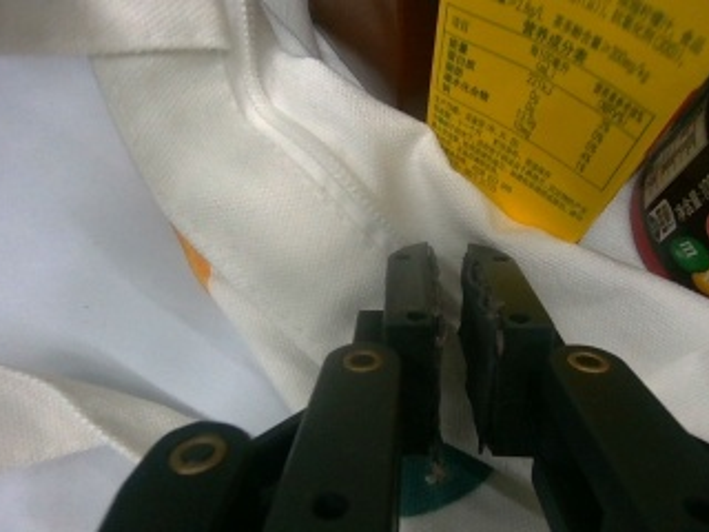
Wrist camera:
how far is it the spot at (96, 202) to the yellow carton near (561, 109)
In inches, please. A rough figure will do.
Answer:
5 inches
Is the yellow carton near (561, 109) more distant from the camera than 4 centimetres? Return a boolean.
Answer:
True
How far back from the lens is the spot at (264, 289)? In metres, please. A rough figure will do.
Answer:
0.10 metres
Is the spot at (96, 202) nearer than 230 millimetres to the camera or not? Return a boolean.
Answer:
True
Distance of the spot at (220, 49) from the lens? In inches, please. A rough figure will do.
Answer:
4 inches
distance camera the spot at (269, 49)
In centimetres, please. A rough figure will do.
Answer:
11 centimetres
